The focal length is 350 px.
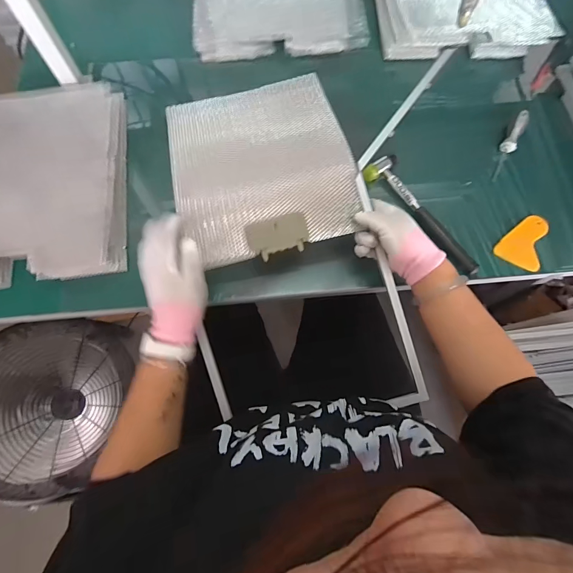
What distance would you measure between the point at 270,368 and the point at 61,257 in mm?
432

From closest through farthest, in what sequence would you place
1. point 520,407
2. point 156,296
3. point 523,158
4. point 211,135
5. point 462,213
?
1. point 520,407
2. point 156,296
3. point 211,135
4. point 523,158
5. point 462,213

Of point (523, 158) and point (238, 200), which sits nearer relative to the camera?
point (238, 200)

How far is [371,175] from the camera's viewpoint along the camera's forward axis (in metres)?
0.594

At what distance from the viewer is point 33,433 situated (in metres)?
0.849

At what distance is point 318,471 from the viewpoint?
12.37 inches

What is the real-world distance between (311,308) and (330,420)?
437 millimetres

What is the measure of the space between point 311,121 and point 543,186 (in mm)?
498

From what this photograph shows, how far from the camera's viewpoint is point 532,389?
1.331 feet

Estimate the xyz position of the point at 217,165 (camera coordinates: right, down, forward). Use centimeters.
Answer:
(-10.8, -19.1, 55.9)

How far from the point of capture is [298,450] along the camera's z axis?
1.031ft

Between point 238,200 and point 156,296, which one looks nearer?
point 156,296

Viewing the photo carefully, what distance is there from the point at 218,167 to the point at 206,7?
1.087ft

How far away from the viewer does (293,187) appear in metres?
0.535

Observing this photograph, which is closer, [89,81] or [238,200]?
[238,200]

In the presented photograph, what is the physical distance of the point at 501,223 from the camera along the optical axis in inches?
33.26

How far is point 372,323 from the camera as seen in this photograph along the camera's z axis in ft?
2.548

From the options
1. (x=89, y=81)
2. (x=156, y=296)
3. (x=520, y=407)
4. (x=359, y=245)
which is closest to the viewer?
(x=520, y=407)

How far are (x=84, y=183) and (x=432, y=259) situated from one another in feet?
1.899

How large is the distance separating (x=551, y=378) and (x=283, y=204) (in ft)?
2.568

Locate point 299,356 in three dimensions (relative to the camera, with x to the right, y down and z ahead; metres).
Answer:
(0.029, 0.154, 0.779)

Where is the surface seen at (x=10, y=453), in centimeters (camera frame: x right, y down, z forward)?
(-63.0, 38.1, 80.9)

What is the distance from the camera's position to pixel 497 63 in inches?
28.15
